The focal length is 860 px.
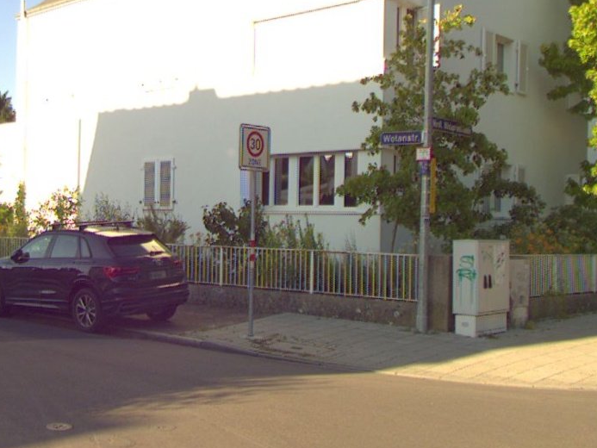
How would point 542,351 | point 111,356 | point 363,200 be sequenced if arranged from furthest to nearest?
point 363,200, point 542,351, point 111,356

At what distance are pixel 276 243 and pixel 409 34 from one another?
5.65 m

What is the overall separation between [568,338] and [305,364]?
4.71 metres

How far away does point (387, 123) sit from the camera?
1532cm

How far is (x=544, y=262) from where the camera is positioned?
660 inches

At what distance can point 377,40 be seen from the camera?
17.6 metres

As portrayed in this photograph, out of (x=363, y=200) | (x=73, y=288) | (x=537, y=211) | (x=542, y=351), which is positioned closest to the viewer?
(x=542, y=351)

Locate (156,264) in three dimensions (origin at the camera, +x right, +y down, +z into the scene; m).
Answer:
(-2.20, 0.61, 13.22)

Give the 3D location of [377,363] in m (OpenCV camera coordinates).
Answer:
(0.92, 1.68, 11.28)

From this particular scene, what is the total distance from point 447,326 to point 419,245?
1.95m

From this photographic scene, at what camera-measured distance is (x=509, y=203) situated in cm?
2232

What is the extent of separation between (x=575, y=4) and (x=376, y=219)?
8171 millimetres

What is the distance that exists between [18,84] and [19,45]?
1.18 meters

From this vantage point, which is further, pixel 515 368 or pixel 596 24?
pixel 596 24

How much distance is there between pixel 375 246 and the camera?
694 inches

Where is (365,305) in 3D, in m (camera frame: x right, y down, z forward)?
(1.01, 1.27, 14.60)

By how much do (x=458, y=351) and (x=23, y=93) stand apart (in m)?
16.9

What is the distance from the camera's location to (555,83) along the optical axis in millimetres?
23892

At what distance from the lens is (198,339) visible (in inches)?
498

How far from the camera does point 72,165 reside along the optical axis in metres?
23.2

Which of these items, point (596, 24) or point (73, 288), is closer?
point (73, 288)

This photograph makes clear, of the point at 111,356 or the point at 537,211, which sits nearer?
the point at 111,356

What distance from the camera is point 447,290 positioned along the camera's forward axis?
45.4 ft
